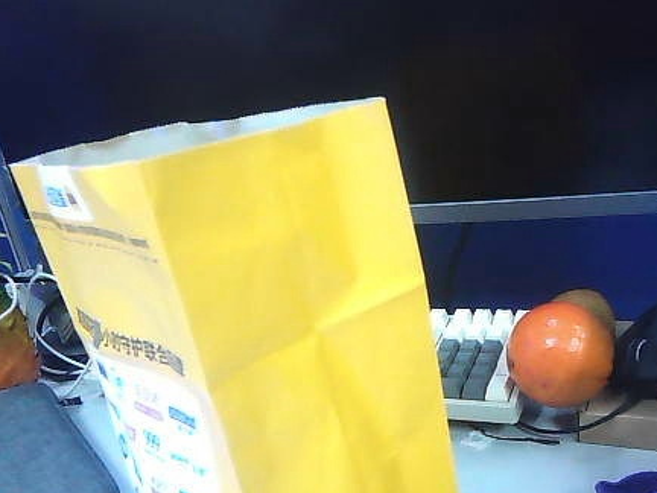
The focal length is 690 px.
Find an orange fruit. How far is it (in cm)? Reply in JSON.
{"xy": [561, 346], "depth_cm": 49.9}
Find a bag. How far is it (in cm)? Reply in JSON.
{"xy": [236, 262], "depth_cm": 21.2}
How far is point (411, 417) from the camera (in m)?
0.271
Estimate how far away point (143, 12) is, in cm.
55.3
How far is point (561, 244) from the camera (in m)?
0.638
